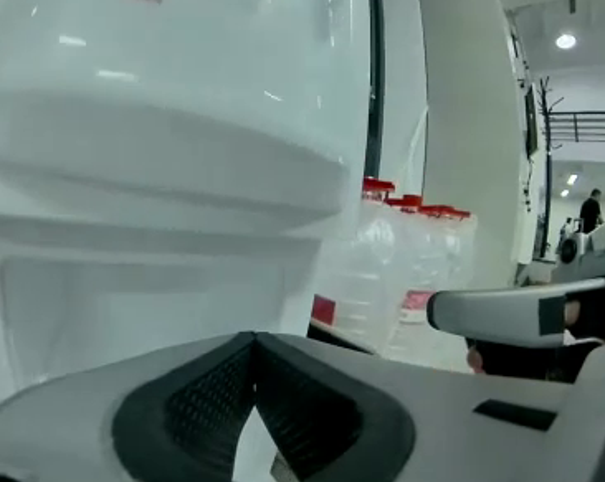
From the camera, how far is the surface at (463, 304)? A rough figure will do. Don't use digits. Five inches
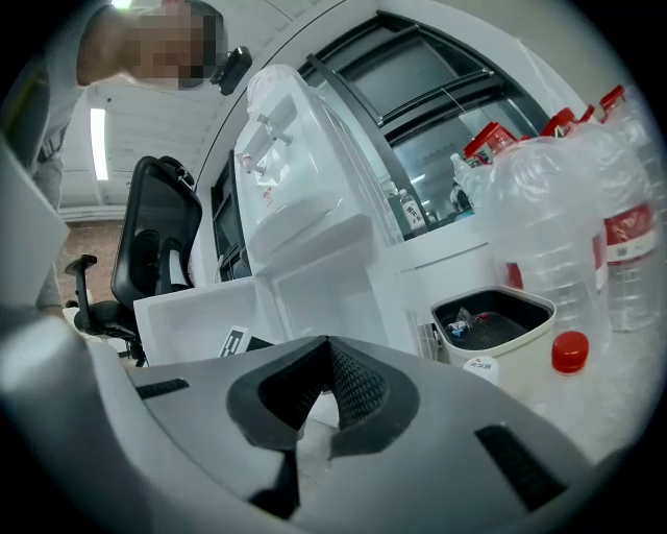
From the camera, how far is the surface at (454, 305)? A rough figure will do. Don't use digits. Twelve inches
